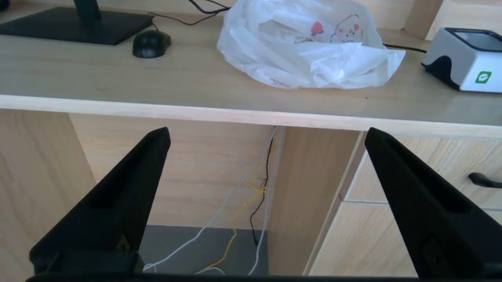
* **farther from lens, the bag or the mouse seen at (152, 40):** mouse
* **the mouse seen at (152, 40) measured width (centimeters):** 5.6
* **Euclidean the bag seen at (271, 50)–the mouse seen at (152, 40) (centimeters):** 19.7
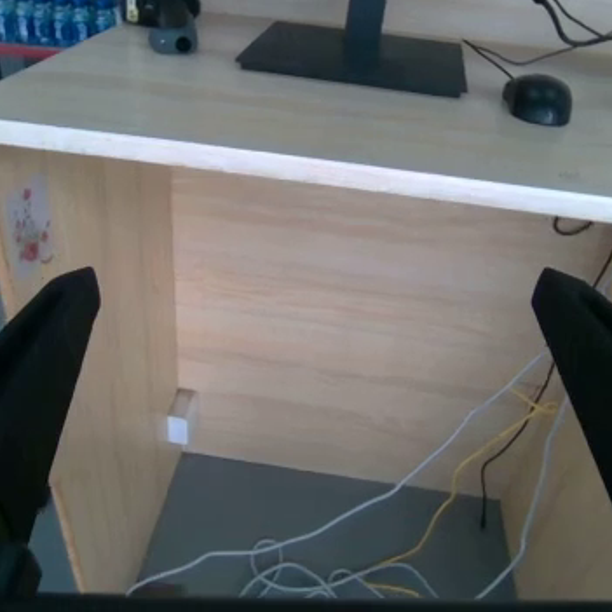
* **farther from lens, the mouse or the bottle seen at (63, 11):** bottle
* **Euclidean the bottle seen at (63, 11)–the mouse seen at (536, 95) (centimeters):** 116.4
